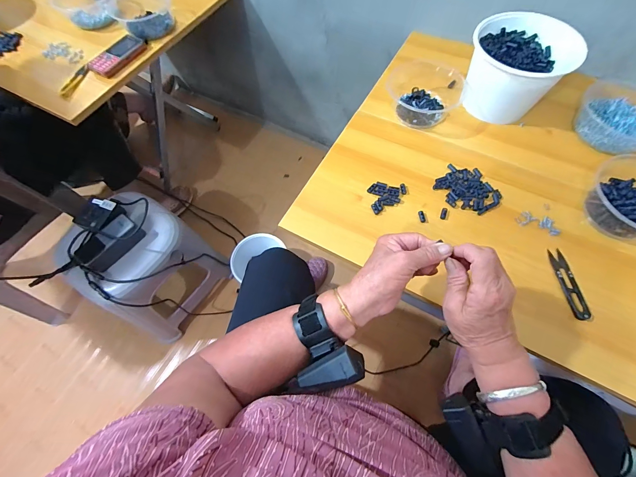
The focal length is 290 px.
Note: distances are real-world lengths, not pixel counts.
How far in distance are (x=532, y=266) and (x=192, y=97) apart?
1.410 metres

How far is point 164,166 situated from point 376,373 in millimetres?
965

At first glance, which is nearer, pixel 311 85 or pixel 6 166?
pixel 6 166

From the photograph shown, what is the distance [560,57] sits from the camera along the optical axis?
1.597ft

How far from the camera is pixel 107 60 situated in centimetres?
62.0

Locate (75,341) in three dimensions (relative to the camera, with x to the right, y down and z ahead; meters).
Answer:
(-0.716, 0.303, 0.858)

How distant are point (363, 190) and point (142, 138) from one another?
115.6 centimetres

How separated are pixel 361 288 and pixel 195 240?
1.841 feet

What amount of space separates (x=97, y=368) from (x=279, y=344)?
827 millimetres

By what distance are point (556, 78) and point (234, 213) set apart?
35.18 inches

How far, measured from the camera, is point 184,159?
113.9cm

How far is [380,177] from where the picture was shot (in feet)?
1.597

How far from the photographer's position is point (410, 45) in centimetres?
63.7

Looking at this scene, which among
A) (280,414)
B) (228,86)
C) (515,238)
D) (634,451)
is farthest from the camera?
(228,86)

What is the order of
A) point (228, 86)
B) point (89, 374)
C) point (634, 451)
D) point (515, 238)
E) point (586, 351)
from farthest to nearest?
point (228, 86) > point (89, 374) > point (634, 451) > point (515, 238) > point (586, 351)

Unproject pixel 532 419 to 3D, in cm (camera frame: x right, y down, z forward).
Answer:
(19.3, 16.3, 26.2)

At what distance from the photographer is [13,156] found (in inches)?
25.03

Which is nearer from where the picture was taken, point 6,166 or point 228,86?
point 6,166

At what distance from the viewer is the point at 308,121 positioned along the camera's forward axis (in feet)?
3.407

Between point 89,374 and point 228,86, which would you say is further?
point 228,86

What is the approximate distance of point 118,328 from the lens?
814mm

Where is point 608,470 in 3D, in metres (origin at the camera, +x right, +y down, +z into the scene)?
(0.347, 0.278, 0.347)

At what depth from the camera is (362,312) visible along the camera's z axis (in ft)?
0.998
